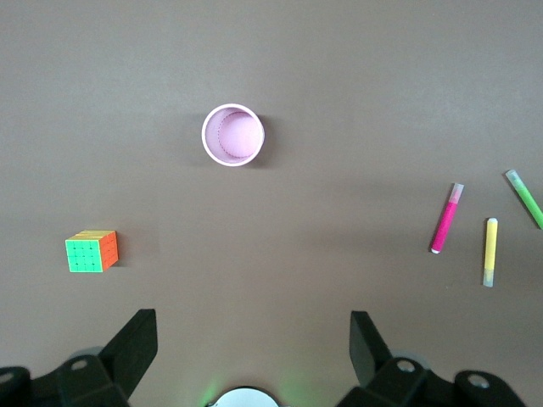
lens-to-point at <117, 326> distance: 65.8cm
camera range to the point at <446, 281>: 62.6cm
straight-line distance the point at <195, 54> to the point at <432, 15>: 39.1cm
the point at <112, 165> distance from viewpoint: 58.8cm
sensor-to-point at <195, 54> distance: 54.6cm
